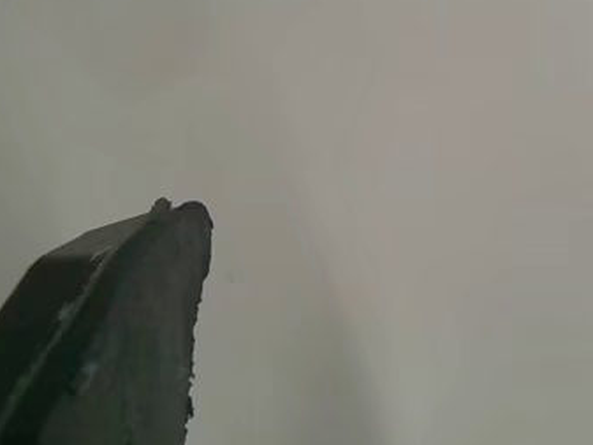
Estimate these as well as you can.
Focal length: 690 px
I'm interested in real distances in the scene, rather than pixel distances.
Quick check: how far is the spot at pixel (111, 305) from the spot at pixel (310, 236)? 10.2 centimetres
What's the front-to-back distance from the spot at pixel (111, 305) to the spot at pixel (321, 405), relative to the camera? 8.4 centimetres
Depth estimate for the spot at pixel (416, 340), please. 16.7 centimetres
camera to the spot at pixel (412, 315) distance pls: 16.9 centimetres
